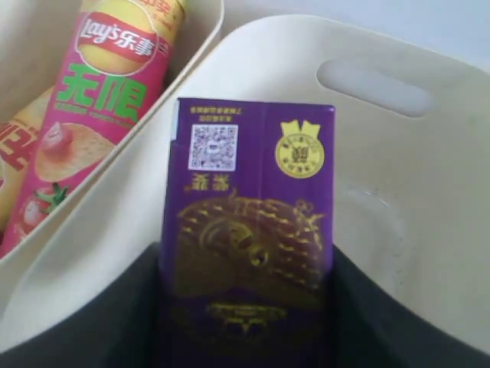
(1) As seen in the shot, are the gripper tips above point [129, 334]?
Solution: Yes.
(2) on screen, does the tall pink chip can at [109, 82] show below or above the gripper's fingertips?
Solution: In the picture, the tall pink chip can at [109, 82] is above the gripper's fingertips.
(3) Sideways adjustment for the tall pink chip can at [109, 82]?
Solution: Roughly 80 millimetres to the left for the tall pink chip can at [109, 82].
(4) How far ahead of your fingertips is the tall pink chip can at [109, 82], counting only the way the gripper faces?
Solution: Around 137 millimetres to go.
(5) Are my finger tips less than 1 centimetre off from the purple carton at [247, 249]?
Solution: No
